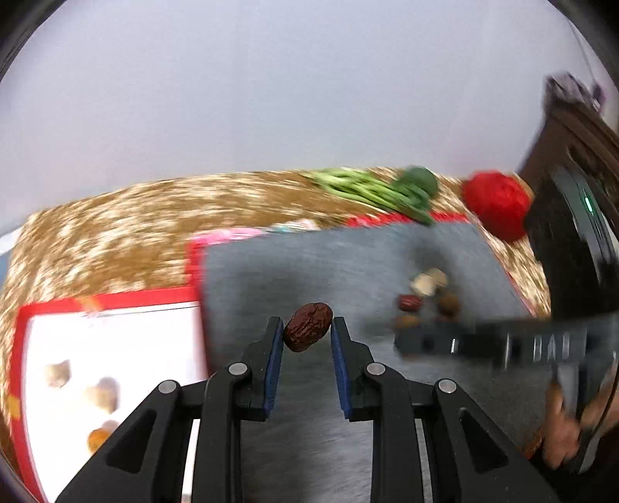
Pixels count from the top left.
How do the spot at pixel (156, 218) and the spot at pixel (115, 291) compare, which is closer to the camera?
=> spot at pixel (115, 291)
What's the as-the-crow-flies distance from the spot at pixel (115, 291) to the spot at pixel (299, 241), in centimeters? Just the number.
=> 20.7
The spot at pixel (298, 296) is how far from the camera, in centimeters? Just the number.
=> 21.9
